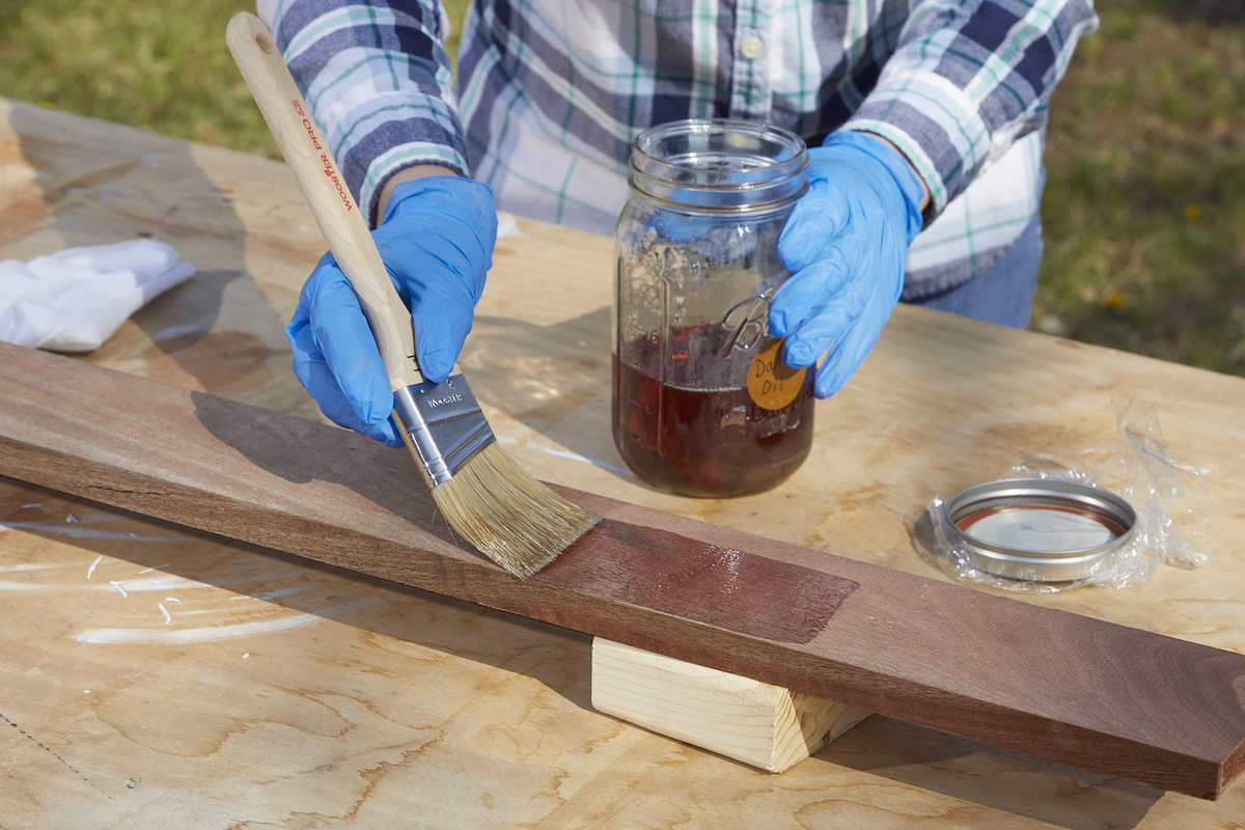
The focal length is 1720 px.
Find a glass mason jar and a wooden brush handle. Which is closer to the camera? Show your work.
Glass mason jar: at (706, 310), depth: about 80.2 cm
Wooden brush handle: at (323, 191), depth: about 72.8 cm
Compare the depths: 72.8 < 80.2
Answer: wooden brush handle
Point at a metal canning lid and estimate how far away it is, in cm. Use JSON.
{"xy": [1041, 526], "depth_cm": 81.8}
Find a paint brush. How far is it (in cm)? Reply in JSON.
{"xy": [419, 406], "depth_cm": 75.9}
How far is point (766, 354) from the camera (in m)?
0.804
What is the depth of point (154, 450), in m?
0.808
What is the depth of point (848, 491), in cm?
86.2
